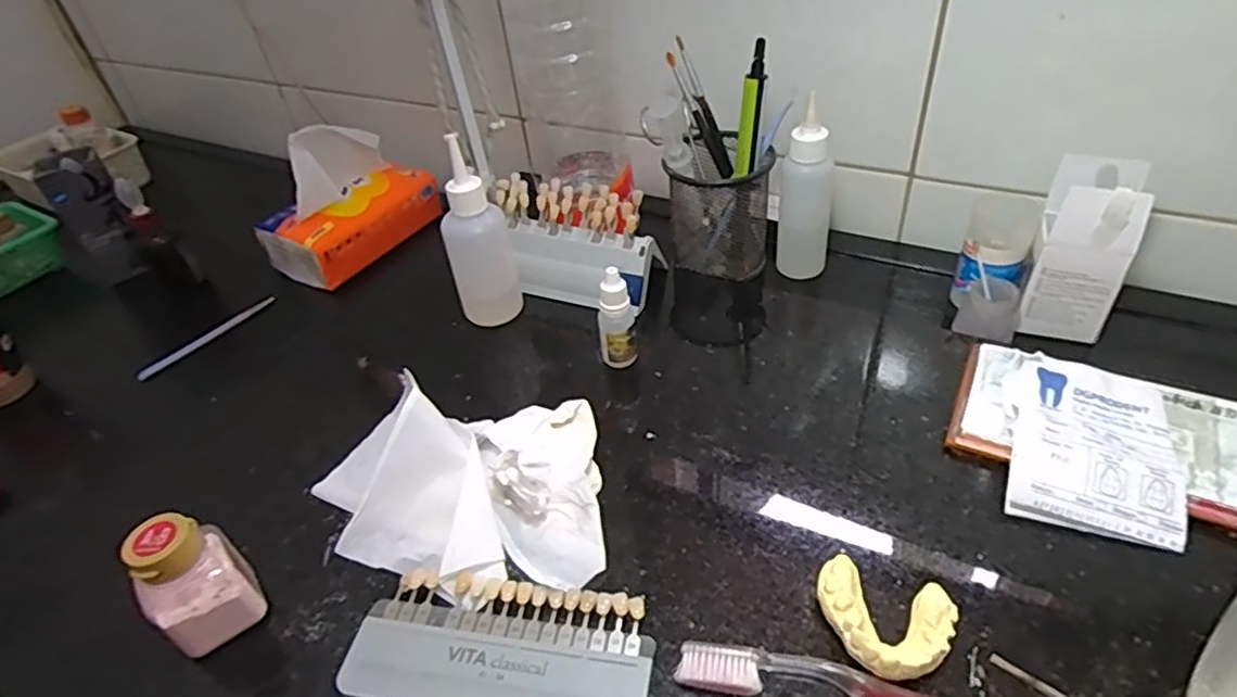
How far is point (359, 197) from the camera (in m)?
0.701
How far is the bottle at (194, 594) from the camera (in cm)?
34.2
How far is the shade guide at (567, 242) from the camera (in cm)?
54.6
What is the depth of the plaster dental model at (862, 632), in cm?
32.2
